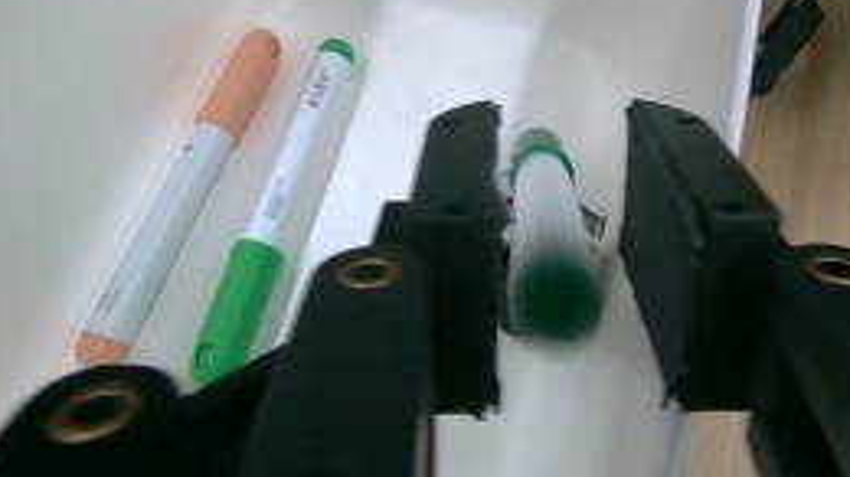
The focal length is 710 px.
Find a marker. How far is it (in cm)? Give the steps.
Pixel: (292, 197)
Opposite edges: (258, 206), (306, 227)
Size in pixels = √((306 - 258)² + (227 - 206)²) = 52 px
True size ≈ 1.8 cm
Depth = focal length × true size / size in pixels = 710 × 1.8 / 52 = 24.6 cm
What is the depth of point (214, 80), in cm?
27.1
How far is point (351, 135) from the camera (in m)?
0.269
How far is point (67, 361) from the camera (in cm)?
22.9
